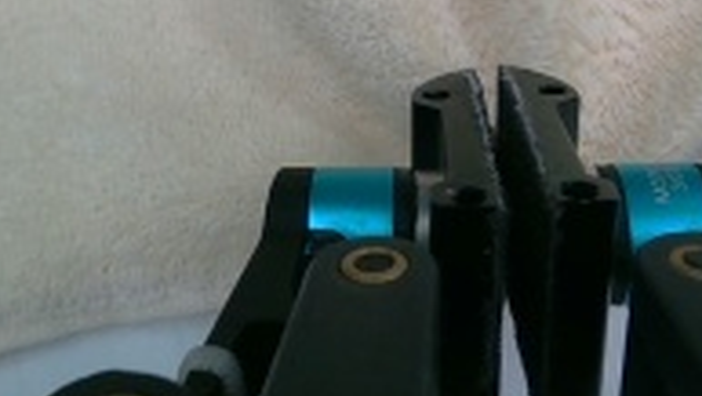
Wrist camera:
So how far away from us is the spot at (216,274) in this picture? (Unit: cm) Reply in plain English.
From the lens, the spot at (216,274) is about 11 cm away.
Between the spot at (529,27) and the spot at (645,259), which is at greater depth? Reply in plain English.
Out of the spot at (529,27) and the spot at (645,259), the one further from the camera is the spot at (529,27).
Give me the depth of the spot at (489,49). (Unit: cm) Reply in plain English.
The distance between the lens and the spot at (489,49) is 13 cm.
How far off is the spot at (427,30) from whoever took this picture? (Unit: cm) Reply in plain English.
The depth at the spot at (427,30) is 13 cm.
